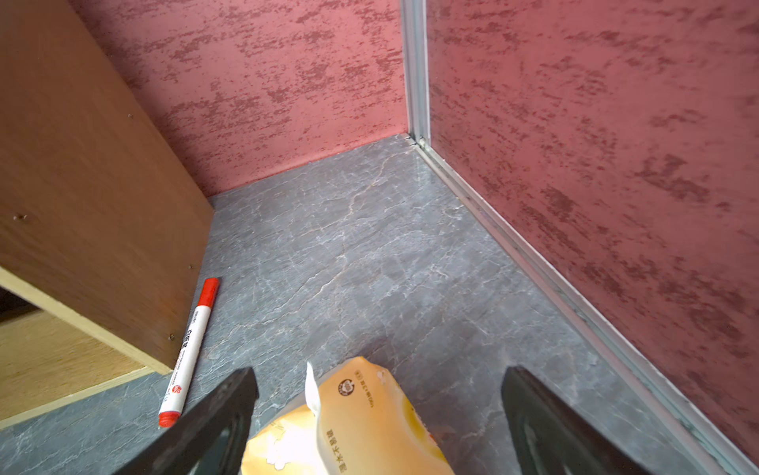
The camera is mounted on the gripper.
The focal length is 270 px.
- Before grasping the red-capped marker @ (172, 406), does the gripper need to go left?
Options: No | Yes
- Yes
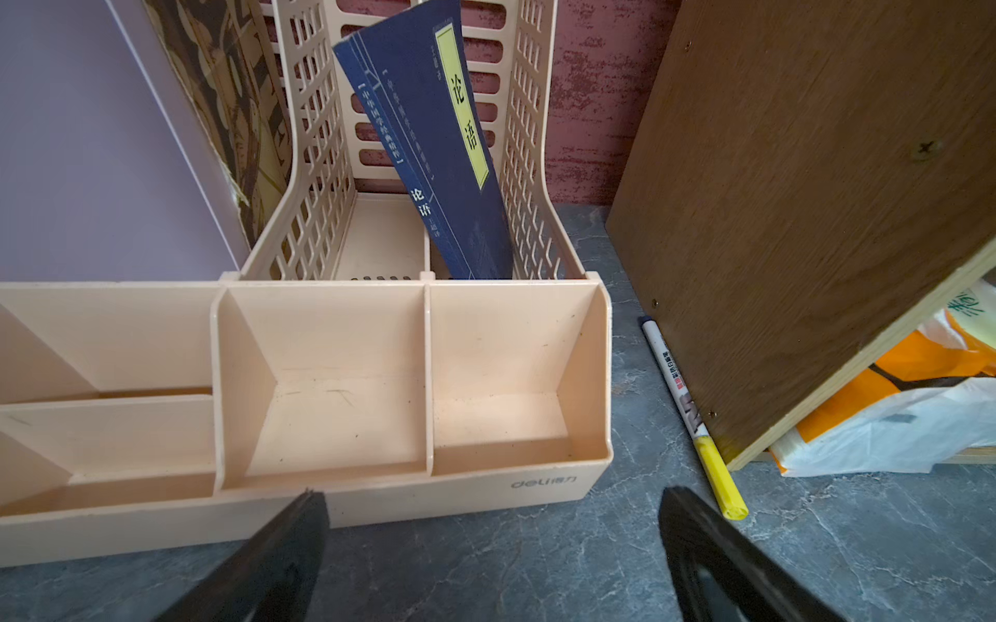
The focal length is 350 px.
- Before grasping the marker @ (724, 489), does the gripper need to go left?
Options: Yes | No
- No
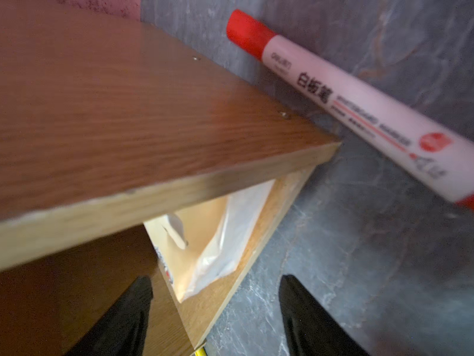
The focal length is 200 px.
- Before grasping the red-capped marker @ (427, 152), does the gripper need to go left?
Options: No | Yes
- No
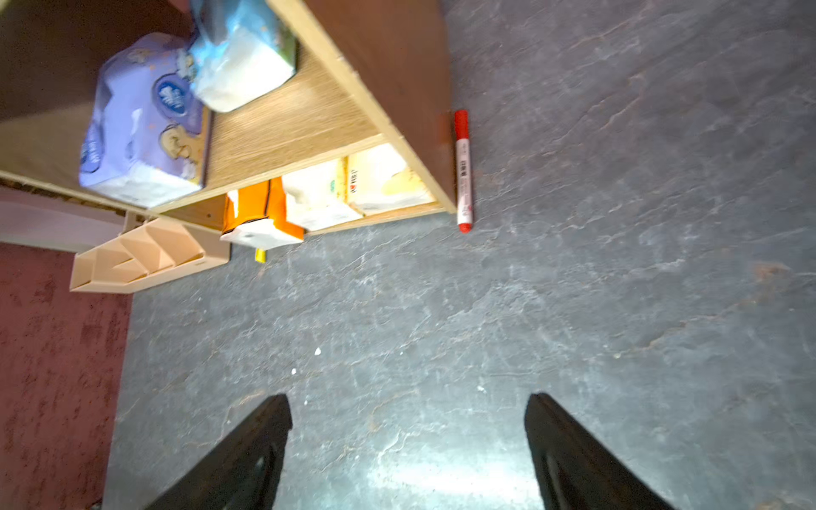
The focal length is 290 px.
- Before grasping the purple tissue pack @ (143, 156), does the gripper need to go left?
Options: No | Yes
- Yes
